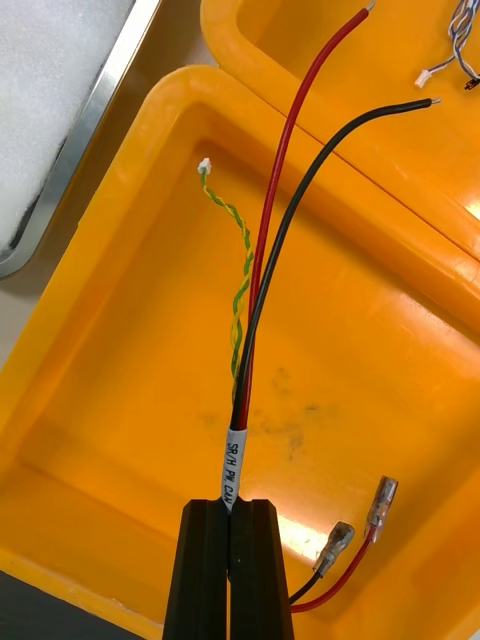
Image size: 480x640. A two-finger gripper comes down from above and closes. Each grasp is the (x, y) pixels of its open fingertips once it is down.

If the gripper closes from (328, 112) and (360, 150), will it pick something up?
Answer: Yes

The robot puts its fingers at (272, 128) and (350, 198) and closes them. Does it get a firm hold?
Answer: No

